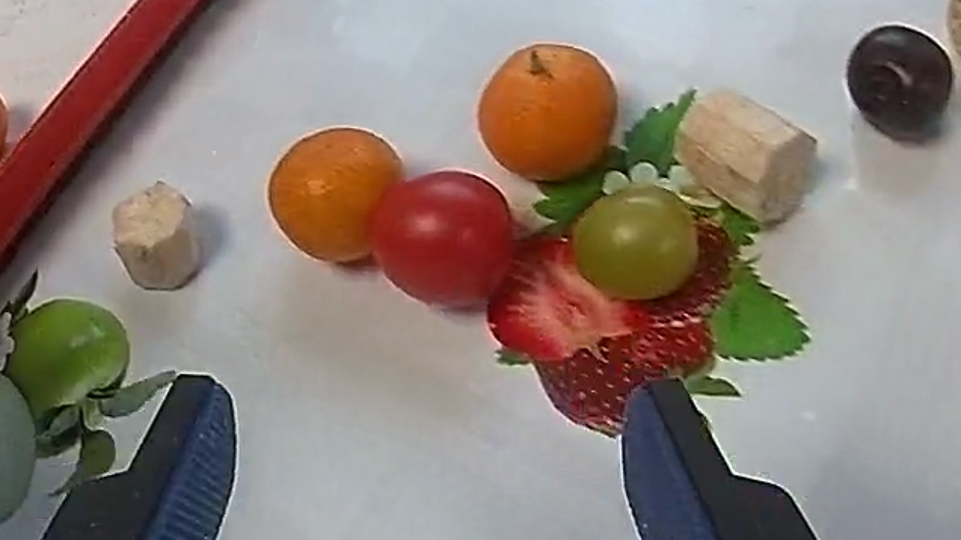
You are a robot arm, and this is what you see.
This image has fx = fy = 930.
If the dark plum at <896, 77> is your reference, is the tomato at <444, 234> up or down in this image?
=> down
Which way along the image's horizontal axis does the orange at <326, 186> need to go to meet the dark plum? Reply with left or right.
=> right
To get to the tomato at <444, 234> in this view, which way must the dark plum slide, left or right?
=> left
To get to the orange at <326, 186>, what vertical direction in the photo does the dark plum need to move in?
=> down
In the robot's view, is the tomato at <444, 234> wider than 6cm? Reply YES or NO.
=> NO
